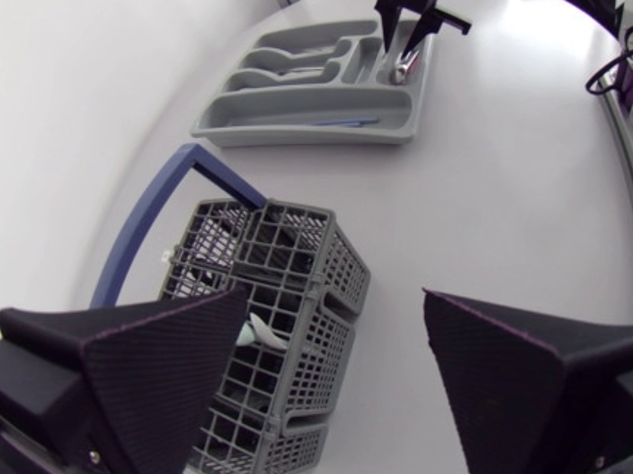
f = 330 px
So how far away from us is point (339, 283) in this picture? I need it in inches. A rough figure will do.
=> 11
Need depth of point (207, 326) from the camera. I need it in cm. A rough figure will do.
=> 8
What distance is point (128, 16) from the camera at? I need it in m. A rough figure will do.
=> 0.58
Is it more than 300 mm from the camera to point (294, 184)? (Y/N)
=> Y.
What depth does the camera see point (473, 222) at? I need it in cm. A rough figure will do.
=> 31
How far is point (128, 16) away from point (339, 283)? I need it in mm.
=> 796
